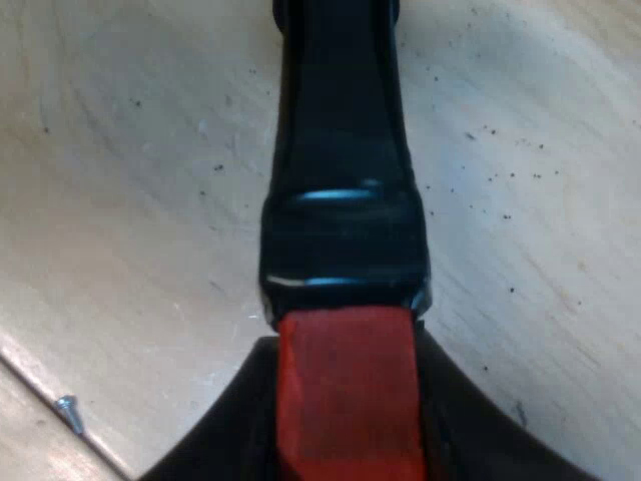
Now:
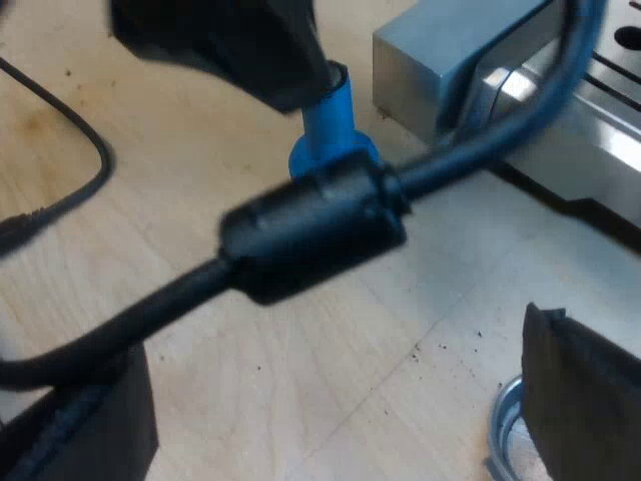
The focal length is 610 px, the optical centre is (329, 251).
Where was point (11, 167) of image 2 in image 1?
out of view
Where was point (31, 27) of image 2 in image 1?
out of view
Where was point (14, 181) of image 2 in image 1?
out of view
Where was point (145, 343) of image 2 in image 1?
out of view
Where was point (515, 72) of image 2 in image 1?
out of view
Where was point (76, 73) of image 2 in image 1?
out of view
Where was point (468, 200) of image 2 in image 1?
out of view
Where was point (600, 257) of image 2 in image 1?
out of view
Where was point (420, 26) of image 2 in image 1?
out of view
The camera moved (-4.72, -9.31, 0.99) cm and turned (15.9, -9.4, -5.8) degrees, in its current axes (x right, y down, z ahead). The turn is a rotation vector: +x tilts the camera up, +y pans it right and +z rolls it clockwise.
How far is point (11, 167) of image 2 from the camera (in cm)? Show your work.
Match in image 1: out of view, so can't triangulate
Depth ≈ 36.6 cm
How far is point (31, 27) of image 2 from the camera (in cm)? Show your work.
Match in image 1: out of view, so can't triangulate
Depth ≈ 44.6 cm
